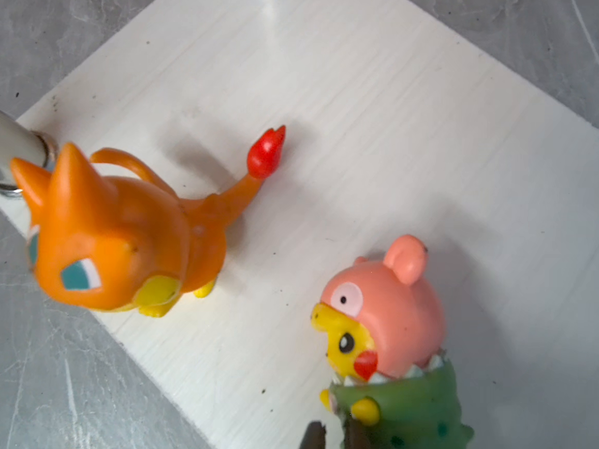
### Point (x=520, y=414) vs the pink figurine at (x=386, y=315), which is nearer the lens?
pink figurine at (x=386, y=315)

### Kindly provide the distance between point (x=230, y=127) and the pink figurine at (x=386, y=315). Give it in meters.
0.111

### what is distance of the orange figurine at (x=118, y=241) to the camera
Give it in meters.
0.089

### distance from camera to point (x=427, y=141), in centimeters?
15.3

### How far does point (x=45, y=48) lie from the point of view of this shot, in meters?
0.279

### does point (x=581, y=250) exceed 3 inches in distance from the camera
yes

